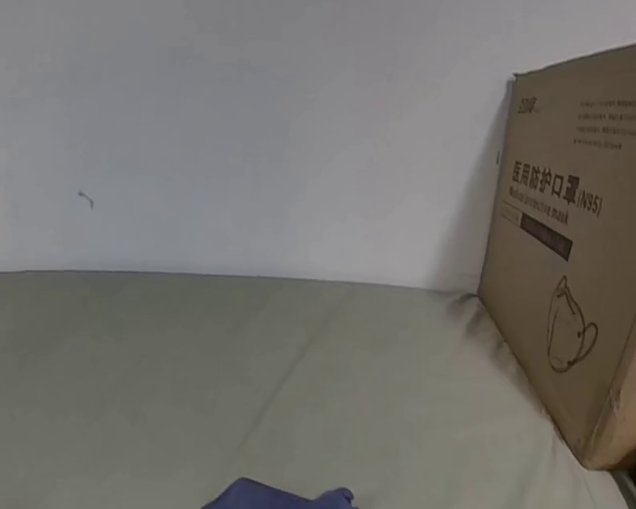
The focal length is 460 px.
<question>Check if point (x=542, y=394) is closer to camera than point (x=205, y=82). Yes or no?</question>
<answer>Yes</answer>
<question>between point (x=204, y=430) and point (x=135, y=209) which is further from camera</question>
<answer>Point (x=135, y=209)</answer>
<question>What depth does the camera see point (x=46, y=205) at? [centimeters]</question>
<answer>~103.1 centimetres</answer>
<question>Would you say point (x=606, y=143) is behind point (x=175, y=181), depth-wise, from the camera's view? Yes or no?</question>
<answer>No</answer>
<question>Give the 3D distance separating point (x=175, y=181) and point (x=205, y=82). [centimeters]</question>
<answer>~22.2 centimetres</answer>
